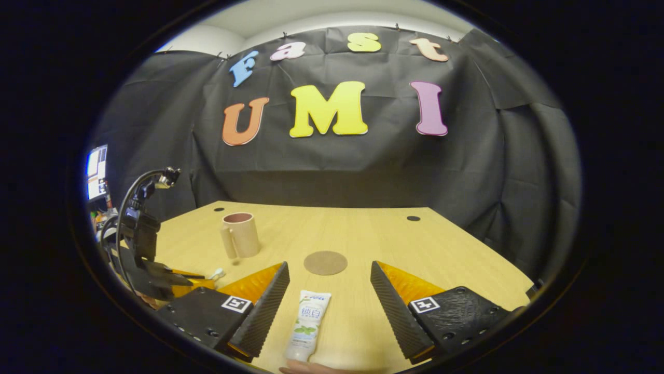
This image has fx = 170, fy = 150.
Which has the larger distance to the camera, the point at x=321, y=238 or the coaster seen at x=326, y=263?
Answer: point at x=321, y=238
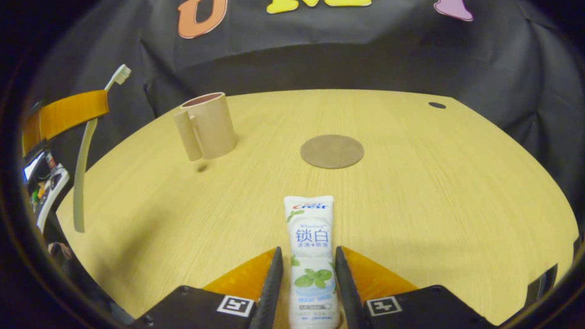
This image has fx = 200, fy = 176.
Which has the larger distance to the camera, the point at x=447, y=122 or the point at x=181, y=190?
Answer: point at x=447, y=122
